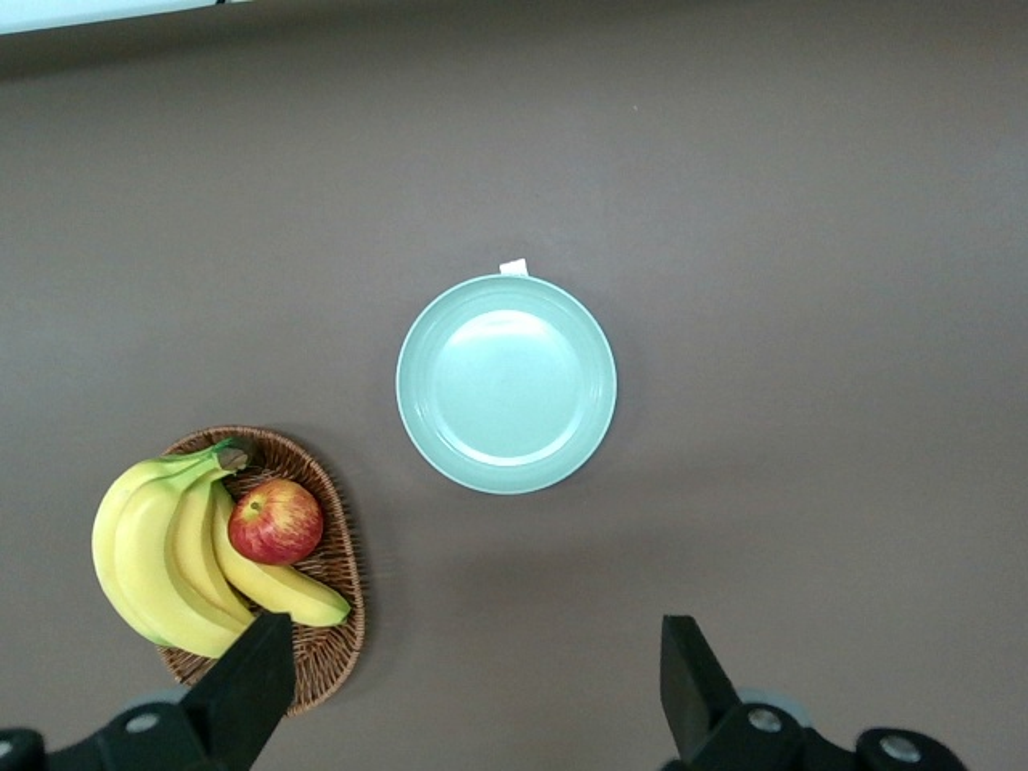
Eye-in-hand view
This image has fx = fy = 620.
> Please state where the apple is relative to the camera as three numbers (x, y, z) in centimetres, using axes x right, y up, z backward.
(-20.7, -11.1, -53.0)
